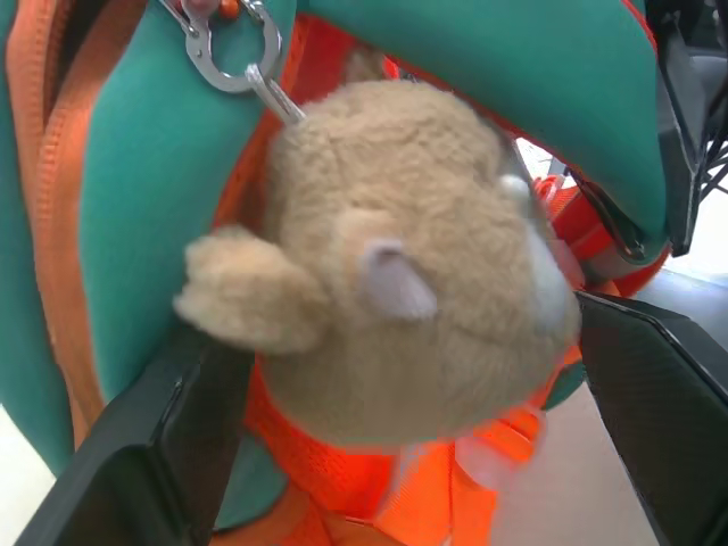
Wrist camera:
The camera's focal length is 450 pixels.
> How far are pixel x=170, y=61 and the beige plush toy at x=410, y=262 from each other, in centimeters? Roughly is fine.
Approximately 5 centimeters
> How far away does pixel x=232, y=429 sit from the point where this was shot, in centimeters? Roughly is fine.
Approximately 8 centimeters
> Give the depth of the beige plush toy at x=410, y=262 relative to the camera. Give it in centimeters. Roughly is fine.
Approximately 7 centimeters
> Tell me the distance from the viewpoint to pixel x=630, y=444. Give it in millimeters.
Approximately 78 millimeters
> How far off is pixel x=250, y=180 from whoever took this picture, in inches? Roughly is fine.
Approximately 3 inches
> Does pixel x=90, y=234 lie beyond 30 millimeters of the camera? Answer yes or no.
Yes
